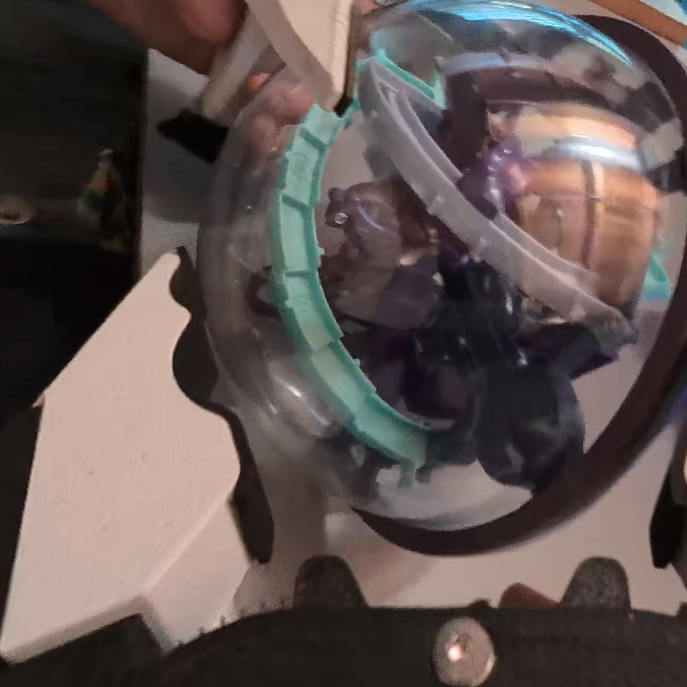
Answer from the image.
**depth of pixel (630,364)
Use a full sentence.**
The estimated depth of pixel (630,364) from the camera is 4 inches.

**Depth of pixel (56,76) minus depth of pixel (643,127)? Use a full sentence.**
Pixel (56,76) sits deeper in the scene than pixel (643,127), by 43 inches.

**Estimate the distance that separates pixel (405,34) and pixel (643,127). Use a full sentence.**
distance from pixel (405,34) to pixel (643,127) is roughly 2 inches

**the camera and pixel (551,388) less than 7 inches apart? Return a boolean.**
True

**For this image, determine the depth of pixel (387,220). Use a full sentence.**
The camera is separated from pixel (387,220) by 4 inches.

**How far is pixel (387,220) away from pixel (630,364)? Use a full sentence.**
The distance of pixel (387,220) from pixel (630,364) is about 2 inches.

